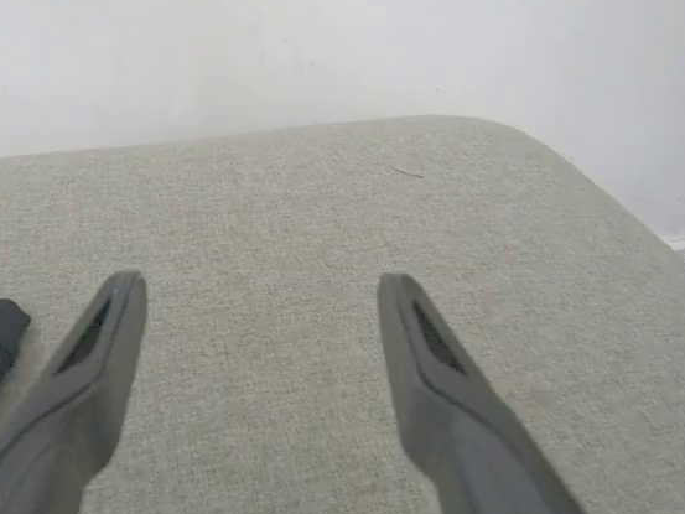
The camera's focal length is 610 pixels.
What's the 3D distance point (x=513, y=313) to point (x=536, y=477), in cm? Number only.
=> 20.8
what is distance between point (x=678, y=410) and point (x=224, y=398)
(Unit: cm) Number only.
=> 17.1
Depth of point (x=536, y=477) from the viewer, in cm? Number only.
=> 7.3
